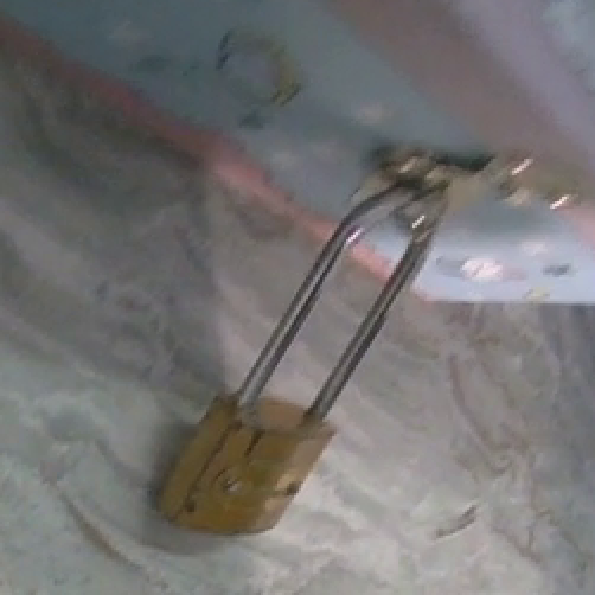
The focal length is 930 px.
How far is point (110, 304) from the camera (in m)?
0.171
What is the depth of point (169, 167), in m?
0.177
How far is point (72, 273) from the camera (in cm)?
16.3
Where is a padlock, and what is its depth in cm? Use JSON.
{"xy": [252, 449], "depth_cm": 17.5}
